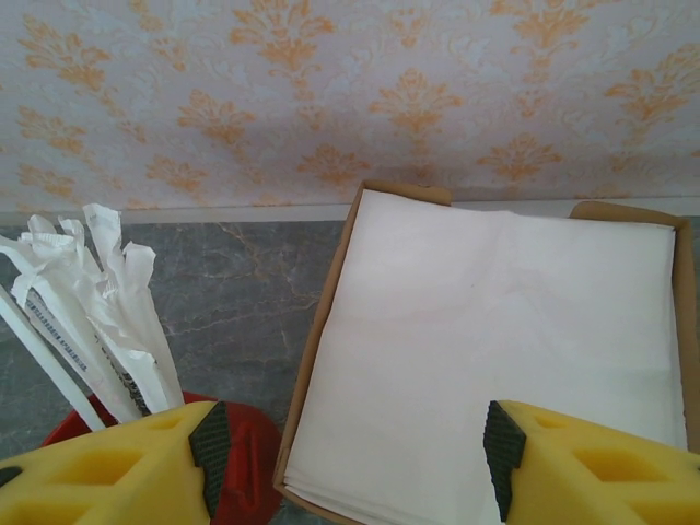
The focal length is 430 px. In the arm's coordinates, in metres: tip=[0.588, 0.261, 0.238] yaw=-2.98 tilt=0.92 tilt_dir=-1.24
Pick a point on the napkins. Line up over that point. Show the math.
Napkins: at (491, 328)
Spot straight below the gripper: (420, 447)
Gap right in the picture ~ 0.048 m
Gap up in the picture ~ 0.067 m
Picture right, in the arm's axes = (cos(yaw), sin(yaw)) = (cos(-2.98), sin(-2.98)) = (-0.987, -0.161)
Picture up, in the arm's axes = (-sin(yaw), cos(yaw)) = (0.161, -0.987)
Move = gap right * picture right + gap up * picture up = 0.048 * (-0.987, -0.161) + 0.067 * (0.161, -0.987) = (-0.037, -0.074) m
New position = tip + move = (0.588, 0.261) + (-0.037, -0.074) = (0.551, 0.187) m
Distance to move = sqrt((-0.037)**2 + (-0.074)**2) = 0.083 m
Already lined up (within 0.02 m)? 0.083 >= 0.02, so no
